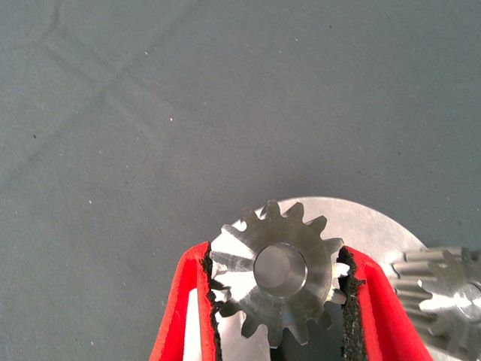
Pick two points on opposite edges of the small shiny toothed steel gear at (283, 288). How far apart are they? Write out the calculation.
Real size ~ 3.8 cm
Edge pixels: (265, 206), (295, 338)
Size in pixels = sqrt((295 - 265)**2 + (338 - 206)**2) = 135 px
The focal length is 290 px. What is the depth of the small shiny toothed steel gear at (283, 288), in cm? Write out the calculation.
Depth = focal length * real size / size in pixels = 290 * 3.8 / 135 = 8.2 cm
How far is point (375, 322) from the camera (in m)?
0.07
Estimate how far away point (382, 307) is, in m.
0.07
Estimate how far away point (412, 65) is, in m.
0.17
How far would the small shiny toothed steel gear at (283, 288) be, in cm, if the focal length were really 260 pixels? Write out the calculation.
Depth = focal length * real size / size in pixels = 260 * 3.8 / 135 = 7.3 cm
